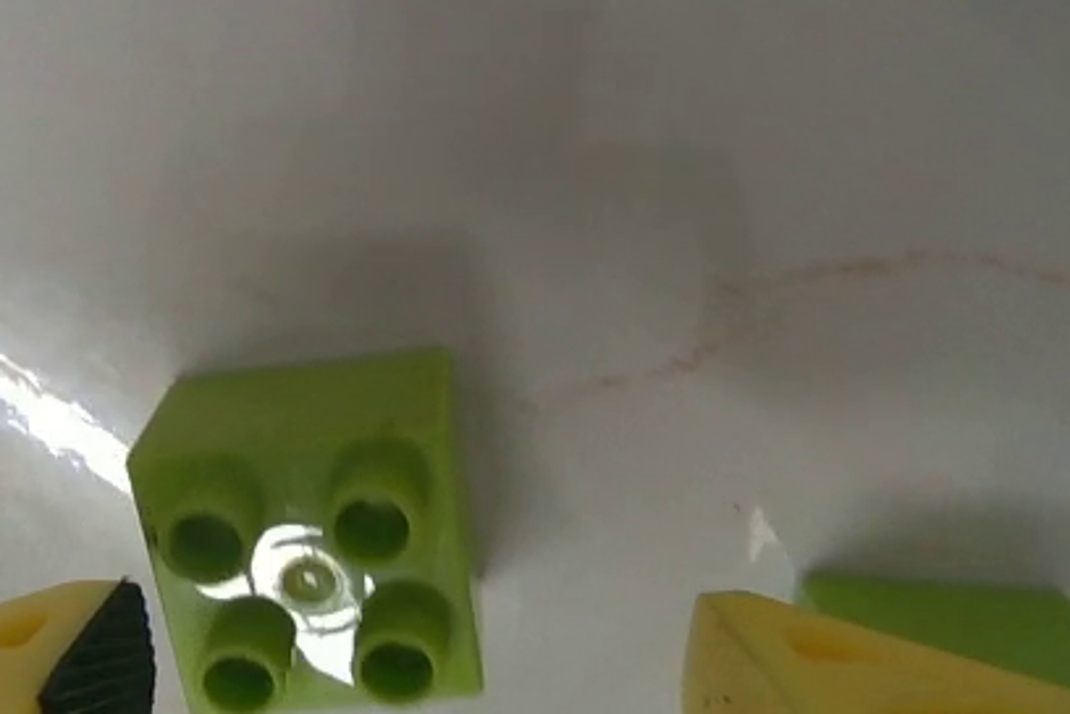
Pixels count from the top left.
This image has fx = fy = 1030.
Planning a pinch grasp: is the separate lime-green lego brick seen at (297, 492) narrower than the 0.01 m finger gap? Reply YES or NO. NO
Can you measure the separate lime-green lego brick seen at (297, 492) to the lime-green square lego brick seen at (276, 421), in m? 0.008
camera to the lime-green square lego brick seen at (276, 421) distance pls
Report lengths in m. 0.106
